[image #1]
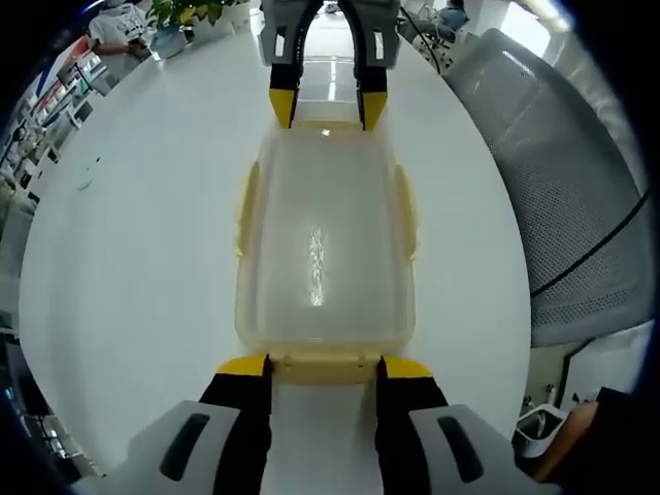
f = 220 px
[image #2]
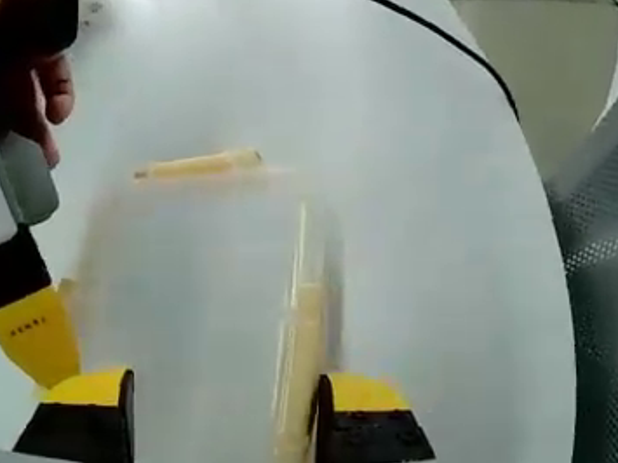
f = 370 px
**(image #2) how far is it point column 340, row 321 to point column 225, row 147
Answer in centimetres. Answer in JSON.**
{"value_cm": 14.9}

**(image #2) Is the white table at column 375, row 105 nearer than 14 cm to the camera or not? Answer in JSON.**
{"value": false}

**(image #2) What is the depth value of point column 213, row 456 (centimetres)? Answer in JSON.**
{"value_cm": 16.1}

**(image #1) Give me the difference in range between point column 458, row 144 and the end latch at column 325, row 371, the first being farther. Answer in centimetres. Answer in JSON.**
{"value_cm": 8.0}

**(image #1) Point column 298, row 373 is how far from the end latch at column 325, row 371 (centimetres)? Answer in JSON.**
{"value_cm": 1.5}

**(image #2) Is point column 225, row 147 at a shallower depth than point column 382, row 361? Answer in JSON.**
{"value": false}

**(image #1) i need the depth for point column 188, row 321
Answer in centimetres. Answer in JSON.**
{"value_cm": 12.6}

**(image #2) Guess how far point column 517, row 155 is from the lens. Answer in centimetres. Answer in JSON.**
{"value_cm": 20.5}

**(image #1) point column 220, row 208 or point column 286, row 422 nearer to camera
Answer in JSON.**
{"value": "point column 286, row 422"}

